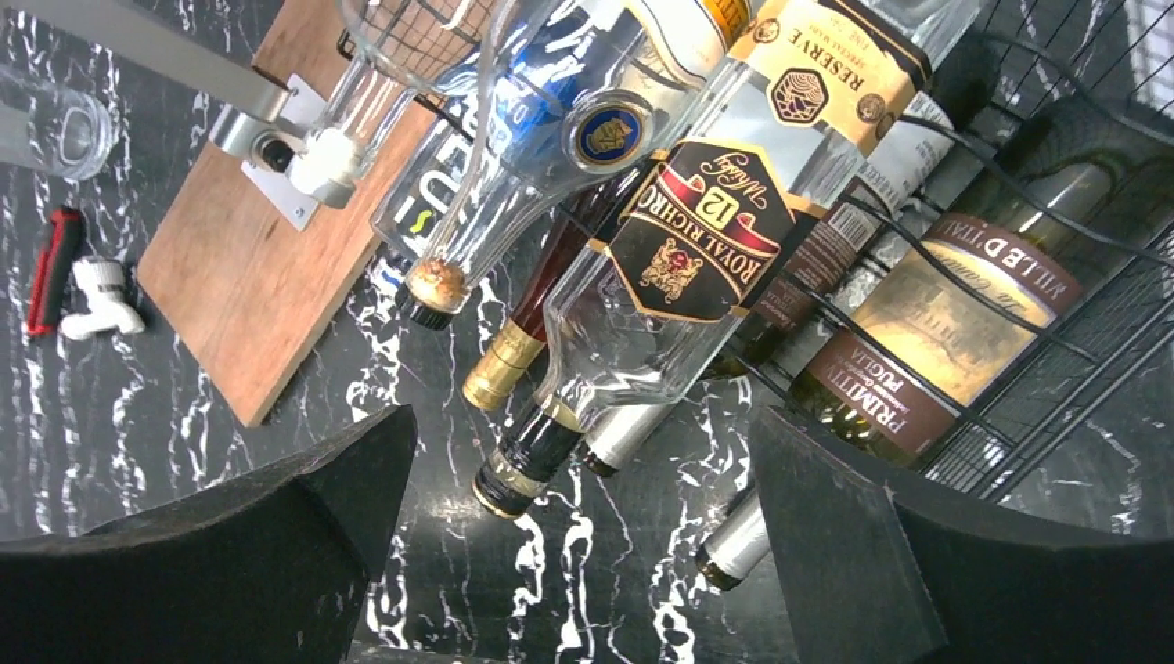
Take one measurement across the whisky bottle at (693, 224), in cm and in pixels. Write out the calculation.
True size ≈ 5.8 cm
Endpoints: (642, 185), (768, 282)
Size in the image = √((768 − 642)² + (282 − 185)²) = 159 px
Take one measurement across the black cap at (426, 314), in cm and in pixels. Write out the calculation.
True size ≈ 2.7 cm
Endpoints: (396, 295), (446, 327)
Size in the image = √((446 − 396)² + (327 − 295)²) = 59 px
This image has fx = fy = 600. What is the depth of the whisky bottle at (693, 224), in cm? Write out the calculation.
Depth = focal length × true size ÷ size in the image = 600 × 5.8 ÷ 159 = 21.9 cm
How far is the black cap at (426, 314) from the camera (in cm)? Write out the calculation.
Depth = focal length × true size ÷ size in the image = 600 × 2.7 ÷ 59 = 27.5 cm
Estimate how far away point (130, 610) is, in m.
0.057
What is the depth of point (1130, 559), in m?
0.045
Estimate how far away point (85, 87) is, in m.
0.653
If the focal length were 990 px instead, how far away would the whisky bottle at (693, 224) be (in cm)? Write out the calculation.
Depth = focal length × true size ÷ size in the image = 990 × 5.8 ÷ 159 = 36.1 cm
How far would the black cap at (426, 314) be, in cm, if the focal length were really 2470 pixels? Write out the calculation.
Depth = focal length × true size ÷ size in the image = 2470 × 2.7 ÷ 59 = 113.0 cm
